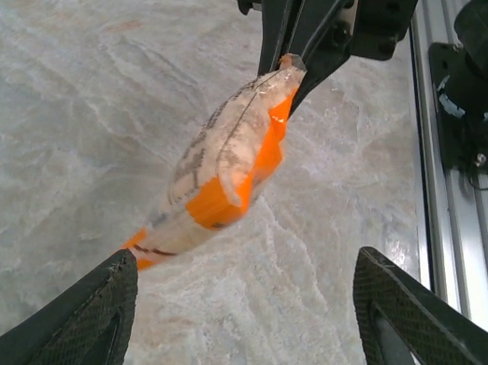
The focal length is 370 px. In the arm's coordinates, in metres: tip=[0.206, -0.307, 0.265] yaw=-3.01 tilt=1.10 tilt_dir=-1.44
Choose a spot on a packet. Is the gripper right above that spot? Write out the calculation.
Packet: at (228, 163)
Where the gripper would land: (246, 358)
Offset right in the image ~ -0.005 m
Offset up in the image ~ 0.026 m
Image right, in the arm's axes = (cos(yaw), sin(yaw)) = (cos(-3.01), sin(-3.01)) = (-0.991, -0.131)
Image up, in the arm's axes = (-sin(yaw), cos(yaw)) = (0.131, -0.991)
Move = offset right * image right + offset up * image up = -0.005 * (-0.991, -0.131) + 0.026 * (0.131, -0.991) = (0.008, -0.025) m
New position = tip + move = (0.206, -0.307) + (0.008, -0.025) = (0.214, -0.332) m
Distance to move = sqrt(0.008**2 + (-0.025)**2) = 0.026 m
Lined up (within 0.02 m)? 0.026 >= 0.02, so no
